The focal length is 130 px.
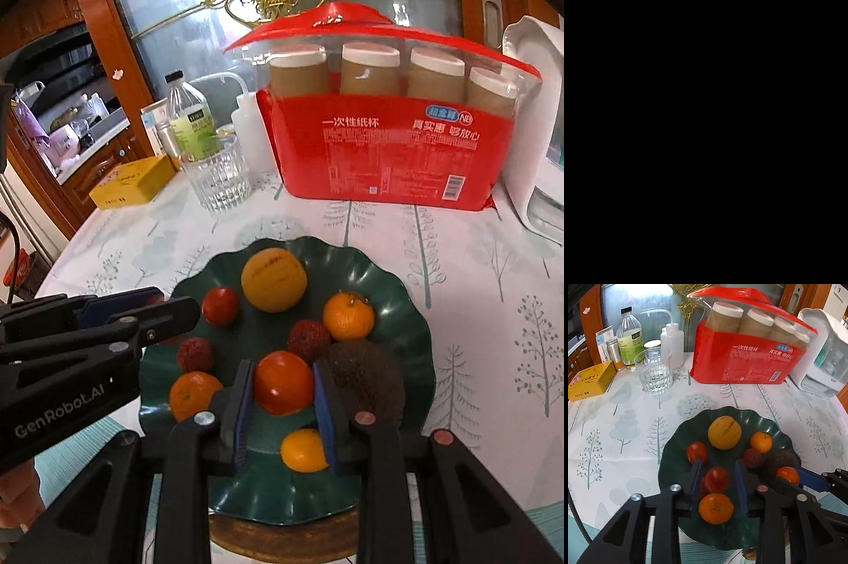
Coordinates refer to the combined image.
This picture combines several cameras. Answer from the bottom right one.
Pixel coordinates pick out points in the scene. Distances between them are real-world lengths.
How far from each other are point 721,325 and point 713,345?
44mm

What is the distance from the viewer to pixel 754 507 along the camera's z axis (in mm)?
62

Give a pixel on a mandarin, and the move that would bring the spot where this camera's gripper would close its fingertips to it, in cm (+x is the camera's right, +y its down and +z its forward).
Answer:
[716,508], offset (0.0, 6.3, 1.0)

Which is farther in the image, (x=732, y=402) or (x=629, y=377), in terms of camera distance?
(x=629, y=377)

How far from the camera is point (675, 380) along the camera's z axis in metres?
0.314

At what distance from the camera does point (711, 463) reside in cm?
20.4

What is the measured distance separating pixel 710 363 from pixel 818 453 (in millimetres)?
333

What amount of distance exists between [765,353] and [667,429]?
0.255m

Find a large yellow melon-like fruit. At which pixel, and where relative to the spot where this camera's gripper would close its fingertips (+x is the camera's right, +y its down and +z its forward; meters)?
(724, 432), offset (0.015, -0.029, 0.057)

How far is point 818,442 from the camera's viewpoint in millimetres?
256

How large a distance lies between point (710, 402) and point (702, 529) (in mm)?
241

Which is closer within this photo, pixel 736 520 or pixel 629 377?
pixel 736 520

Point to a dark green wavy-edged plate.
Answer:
[679,456]

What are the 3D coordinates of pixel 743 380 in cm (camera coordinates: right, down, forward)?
(9.0, -11.2, 31.5)

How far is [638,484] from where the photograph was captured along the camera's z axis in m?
0.177

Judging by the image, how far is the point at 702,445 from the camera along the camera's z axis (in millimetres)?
196

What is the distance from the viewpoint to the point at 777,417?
11.11 inches

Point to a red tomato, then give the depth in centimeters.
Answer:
(716,479), 15.3 centimeters

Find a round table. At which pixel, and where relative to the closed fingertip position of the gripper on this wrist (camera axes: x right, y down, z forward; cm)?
(610, 413), offset (-23.3, -6.7, 11.4)

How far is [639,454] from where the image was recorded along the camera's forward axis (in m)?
0.205

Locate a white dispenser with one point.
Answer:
(832, 355)

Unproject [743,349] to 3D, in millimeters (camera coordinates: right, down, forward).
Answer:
(68, -148, 223)

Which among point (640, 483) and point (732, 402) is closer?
point (640, 483)
